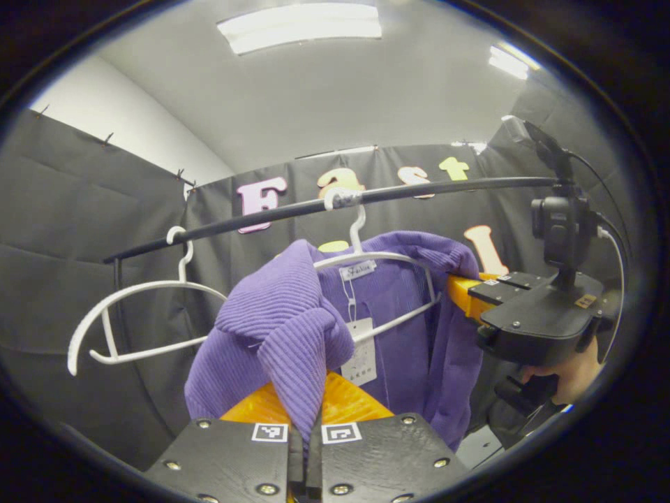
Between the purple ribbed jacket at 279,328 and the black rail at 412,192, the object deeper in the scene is the black rail.
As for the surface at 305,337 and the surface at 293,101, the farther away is the surface at 293,101.
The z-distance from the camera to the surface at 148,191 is 840 millimeters.
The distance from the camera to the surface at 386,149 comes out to 1159 millimeters.
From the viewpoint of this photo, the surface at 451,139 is 2268 millimeters away.
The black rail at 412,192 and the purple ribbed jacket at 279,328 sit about 254 millimeters from each other.
